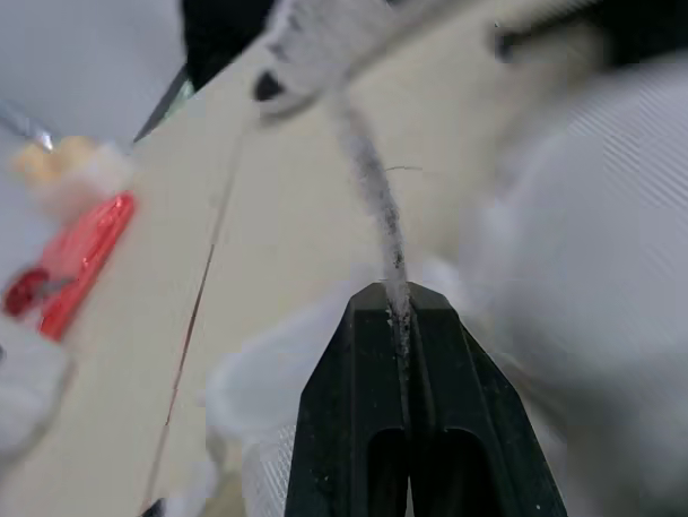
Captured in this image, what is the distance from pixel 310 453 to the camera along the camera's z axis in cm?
5.8

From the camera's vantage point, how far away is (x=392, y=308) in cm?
7.7

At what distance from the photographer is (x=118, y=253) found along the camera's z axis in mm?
469

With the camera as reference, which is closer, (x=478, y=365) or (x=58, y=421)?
(x=478, y=365)

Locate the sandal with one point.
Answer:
(599, 274)

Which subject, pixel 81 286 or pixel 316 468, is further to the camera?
pixel 81 286

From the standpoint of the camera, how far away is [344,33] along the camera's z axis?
0.337m

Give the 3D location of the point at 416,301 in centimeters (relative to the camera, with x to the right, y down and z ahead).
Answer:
(1.3, 0.8, 7.9)

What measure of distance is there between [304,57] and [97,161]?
341 millimetres

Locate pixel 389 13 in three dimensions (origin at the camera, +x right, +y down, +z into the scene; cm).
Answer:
(3.3, -17.9, 32.3)

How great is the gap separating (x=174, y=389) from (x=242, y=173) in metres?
0.202

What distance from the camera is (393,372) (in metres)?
0.064

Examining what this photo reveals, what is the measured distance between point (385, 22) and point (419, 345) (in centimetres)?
32.0

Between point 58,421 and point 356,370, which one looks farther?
point 58,421

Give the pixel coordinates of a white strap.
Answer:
(367, 182)

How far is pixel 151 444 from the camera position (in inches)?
9.09

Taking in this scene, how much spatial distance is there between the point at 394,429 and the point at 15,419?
0.376 metres

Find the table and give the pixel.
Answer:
[293, 216]

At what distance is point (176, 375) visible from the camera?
0.843ft

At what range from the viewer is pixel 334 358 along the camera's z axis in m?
0.070

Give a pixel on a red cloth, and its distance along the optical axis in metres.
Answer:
[86, 257], 0.466 metres
